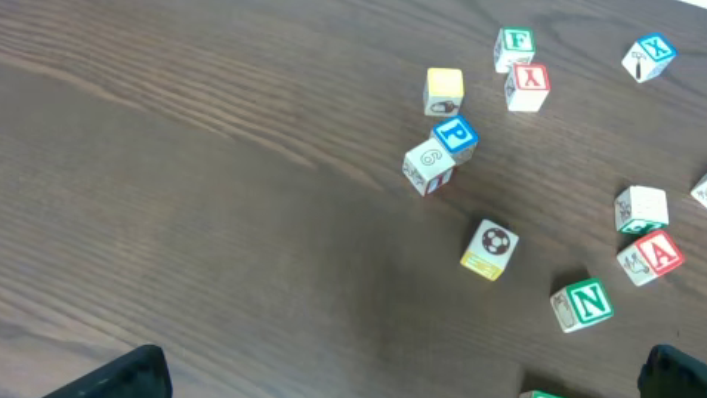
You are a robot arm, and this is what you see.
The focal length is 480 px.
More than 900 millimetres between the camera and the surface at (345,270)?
no
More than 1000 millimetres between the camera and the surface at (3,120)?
no
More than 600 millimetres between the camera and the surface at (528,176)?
no
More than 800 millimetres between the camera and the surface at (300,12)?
no
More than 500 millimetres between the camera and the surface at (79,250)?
no
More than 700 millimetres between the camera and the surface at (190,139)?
no
